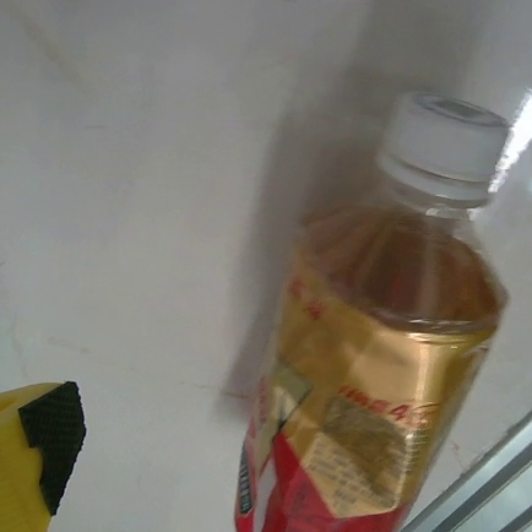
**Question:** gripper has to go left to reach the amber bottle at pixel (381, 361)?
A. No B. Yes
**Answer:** A.

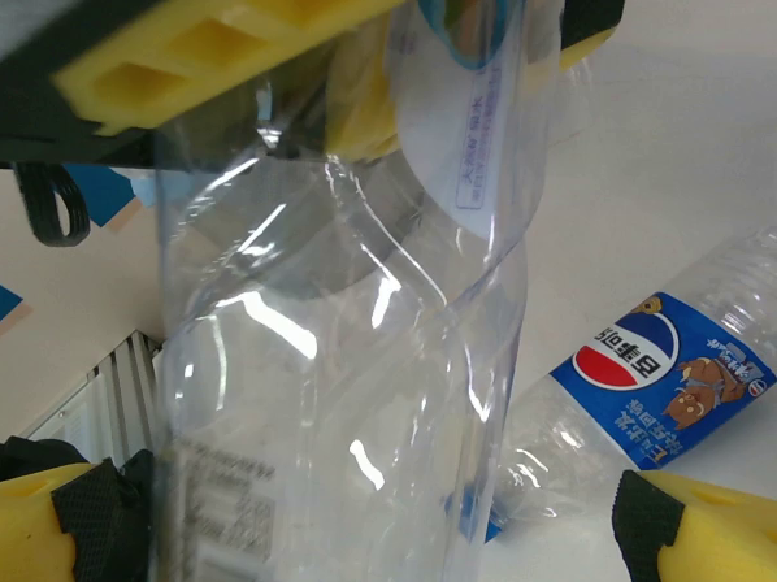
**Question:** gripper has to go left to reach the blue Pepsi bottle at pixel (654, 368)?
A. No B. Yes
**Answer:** A.

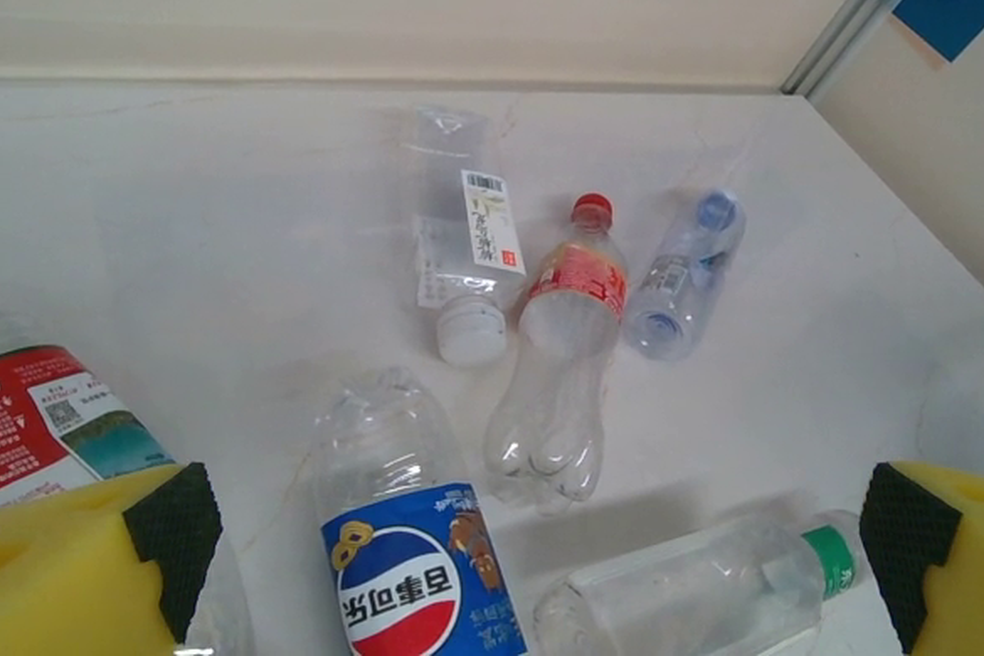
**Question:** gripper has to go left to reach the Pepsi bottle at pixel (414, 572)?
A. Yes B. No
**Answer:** A.

